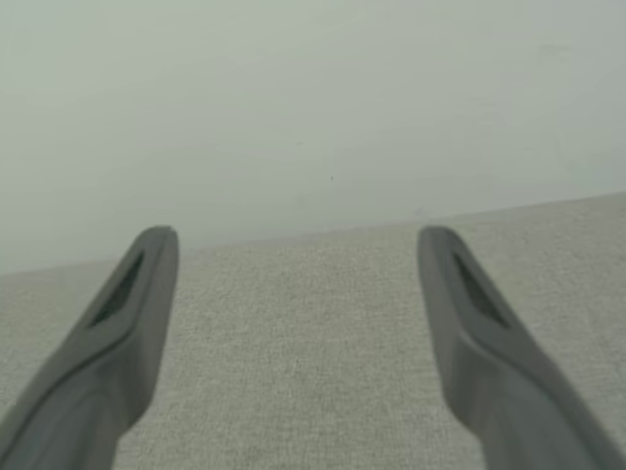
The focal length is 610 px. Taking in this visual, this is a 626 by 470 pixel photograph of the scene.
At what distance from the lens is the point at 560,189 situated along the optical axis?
0.65 metres

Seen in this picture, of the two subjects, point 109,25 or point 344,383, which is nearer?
point 344,383

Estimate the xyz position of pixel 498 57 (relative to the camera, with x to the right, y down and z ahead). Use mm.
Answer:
(182, -173, 591)

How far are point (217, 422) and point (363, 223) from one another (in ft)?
1.36

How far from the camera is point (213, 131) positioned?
2.144 ft

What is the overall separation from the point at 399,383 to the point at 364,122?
379 mm

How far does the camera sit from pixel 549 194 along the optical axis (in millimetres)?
654

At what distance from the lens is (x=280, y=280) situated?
16.66 inches

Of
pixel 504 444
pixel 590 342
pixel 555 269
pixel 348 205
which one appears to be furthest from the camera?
pixel 348 205

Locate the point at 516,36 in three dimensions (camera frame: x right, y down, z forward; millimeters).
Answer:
(195, -191, 580)

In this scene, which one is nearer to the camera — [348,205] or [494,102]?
[494,102]

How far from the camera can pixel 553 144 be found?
628 millimetres

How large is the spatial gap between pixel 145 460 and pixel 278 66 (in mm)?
429

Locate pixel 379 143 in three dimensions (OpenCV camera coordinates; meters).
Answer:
(0.071, -0.098, 0.644)

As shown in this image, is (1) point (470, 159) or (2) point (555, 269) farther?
(1) point (470, 159)

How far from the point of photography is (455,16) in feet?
1.89

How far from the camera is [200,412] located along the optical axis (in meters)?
0.32

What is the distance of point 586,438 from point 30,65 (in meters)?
0.69

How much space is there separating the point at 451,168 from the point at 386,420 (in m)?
0.41

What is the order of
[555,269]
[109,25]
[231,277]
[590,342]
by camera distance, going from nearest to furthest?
[590,342]
[555,269]
[231,277]
[109,25]

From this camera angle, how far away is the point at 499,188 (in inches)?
25.88

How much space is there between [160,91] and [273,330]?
1.212 feet

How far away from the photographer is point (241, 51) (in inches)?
24.02
